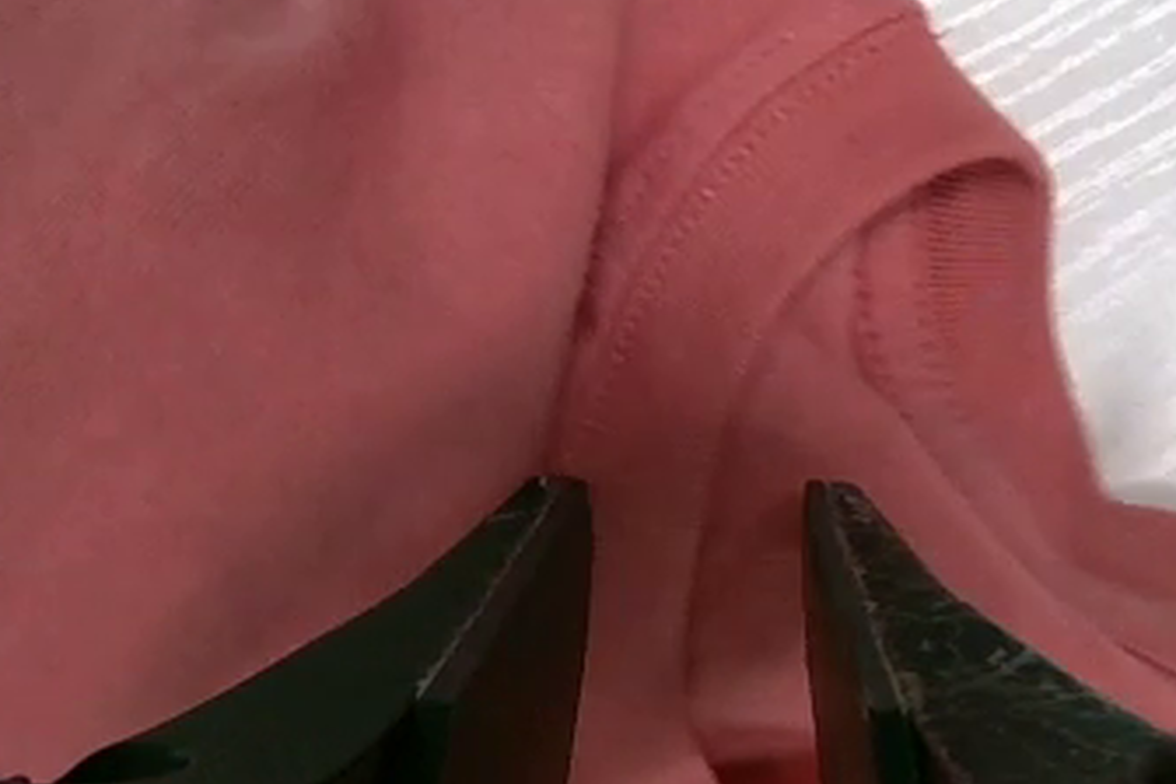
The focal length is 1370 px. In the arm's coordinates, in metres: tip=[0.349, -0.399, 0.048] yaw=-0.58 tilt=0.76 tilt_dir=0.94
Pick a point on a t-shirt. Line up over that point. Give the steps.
T-shirt: pixel (141, 302)
Where the gripper would land: (688, 498)
Offset right in the image ≈ -0.055 m
Offset up in the image ≈ 0.024 m
Image right, in the arm's axes = (cos(yaw), sin(yaw)) = (cos(-0.58), sin(-0.58)) = (0.836, -0.548)
Image up, in the arm's axes = (-sin(yaw), cos(yaw)) = (0.548, 0.836)
Move = offset right · image right + offset up · image up = -0.055 · (0.836, -0.548) + 0.024 · (0.548, 0.836) = (-0.033, 0.050) m
New position = tip + move = (0.349, -0.399) + (-0.033, 0.050) = (0.316, -0.349) m
Distance to move = √((-0.033)² + 0.050²) = 0.060 m
Lined up already (within 0.02 m)? 0.060 ≥ 0.02, so no
